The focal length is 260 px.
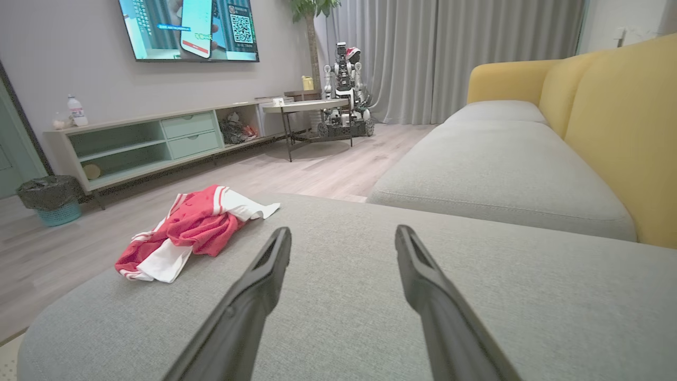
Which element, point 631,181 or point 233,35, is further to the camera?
point 233,35

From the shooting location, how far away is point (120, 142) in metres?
1.811

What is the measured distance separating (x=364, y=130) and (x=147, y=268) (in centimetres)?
297.7

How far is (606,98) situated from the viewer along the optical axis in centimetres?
78.8

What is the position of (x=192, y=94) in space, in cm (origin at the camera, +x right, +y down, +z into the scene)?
(-130.2, -104.1, 229.4)

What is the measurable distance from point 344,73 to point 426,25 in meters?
1.362

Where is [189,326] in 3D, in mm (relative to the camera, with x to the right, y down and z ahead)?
(-158, 121, 273)

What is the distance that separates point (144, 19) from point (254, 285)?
2.674 metres

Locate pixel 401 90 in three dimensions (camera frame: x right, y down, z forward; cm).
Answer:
(87.4, -170.2, 364.9)

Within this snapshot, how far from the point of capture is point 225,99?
2.576 metres

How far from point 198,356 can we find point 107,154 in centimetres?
220.1

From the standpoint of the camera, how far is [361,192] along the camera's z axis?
1.559m

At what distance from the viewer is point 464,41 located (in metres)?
3.063

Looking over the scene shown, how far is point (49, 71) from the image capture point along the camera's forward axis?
1490 millimetres

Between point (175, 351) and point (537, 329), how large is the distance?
334mm

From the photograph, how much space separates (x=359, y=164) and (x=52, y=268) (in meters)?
1.851

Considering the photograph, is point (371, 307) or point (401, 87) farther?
point (401, 87)

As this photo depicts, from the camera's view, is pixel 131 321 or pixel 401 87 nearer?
pixel 131 321

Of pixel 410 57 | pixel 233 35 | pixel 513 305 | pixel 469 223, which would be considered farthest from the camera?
pixel 410 57

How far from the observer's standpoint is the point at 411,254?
0.289ft

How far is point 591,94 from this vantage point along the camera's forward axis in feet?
3.132

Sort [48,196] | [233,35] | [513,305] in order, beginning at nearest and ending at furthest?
[513,305]
[48,196]
[233,35]

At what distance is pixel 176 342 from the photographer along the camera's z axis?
26.0 centimetres
